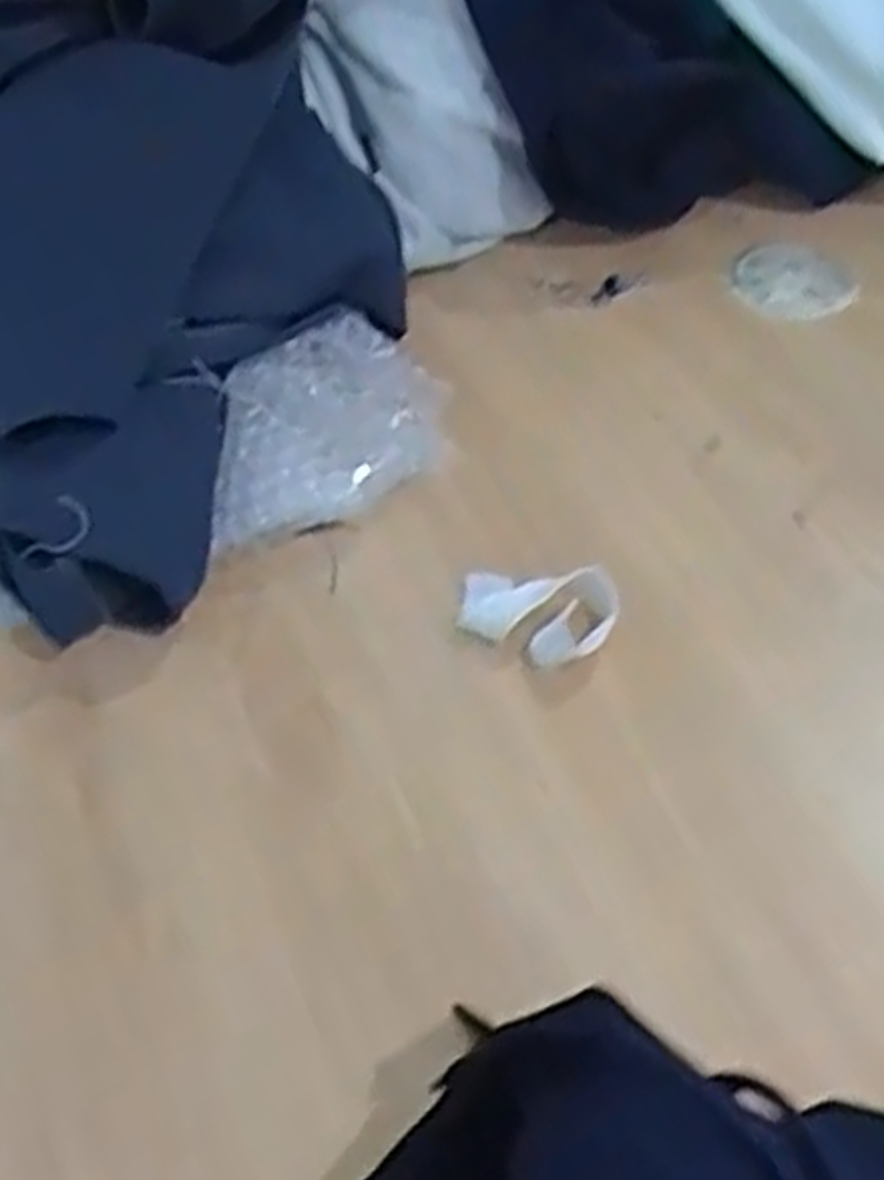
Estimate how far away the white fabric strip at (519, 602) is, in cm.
51.3
